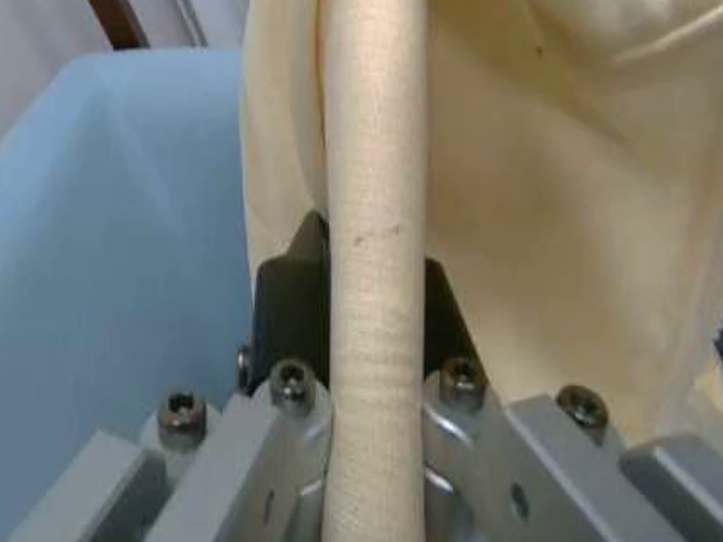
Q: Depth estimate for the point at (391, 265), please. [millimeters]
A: 102
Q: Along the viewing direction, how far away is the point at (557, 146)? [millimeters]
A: 151
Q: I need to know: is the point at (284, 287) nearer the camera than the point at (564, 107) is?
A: Yep
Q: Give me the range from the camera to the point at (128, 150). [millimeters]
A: 620
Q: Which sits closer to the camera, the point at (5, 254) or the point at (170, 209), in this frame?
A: point at (5, 254)
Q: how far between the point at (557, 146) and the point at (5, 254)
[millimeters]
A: 503
